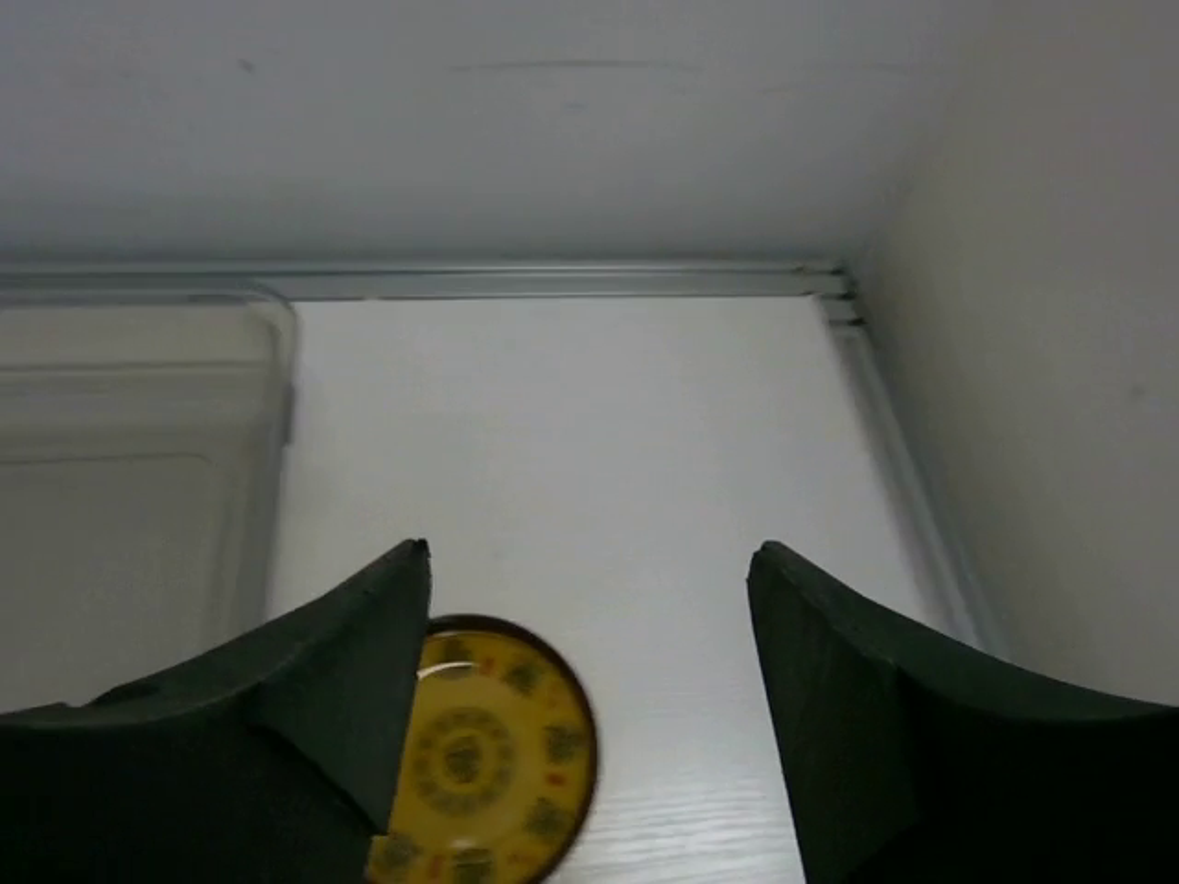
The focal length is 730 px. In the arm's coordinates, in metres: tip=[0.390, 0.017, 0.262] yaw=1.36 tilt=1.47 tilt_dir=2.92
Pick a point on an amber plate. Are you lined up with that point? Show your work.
Amber plate: at (498, 781)
Going straight down, the gripper lands at: (531, 798)
Gap right in the image: about -0.017 m
Gap up in the image: about 0.008 m
Image right, in the arm's axes = (cos(yaw), sin(yaw)) = (cos(1.36), sin(1.36)) = (0.209, 0.978)
Image up, in the arm's axes = (-sin(yaw), cos(yaw)) = (-0.978, 0.209)
Move = gap right * image right + gap up * image up = -0.017 * (0.209, 0.978) + 0.008 * (-0.978, 0.209) = (-0.011, -0.015) m
Target = tip + move = (0.390, 0.017) + (-0.011, -0.015) = (0.379, 0.002) m
Distance to move = sqrt((-0.011)^2 + (-0.015)^2) = 0.019 m
Lined up (within 0.02 m)? 0.019 < 0.02, so yes
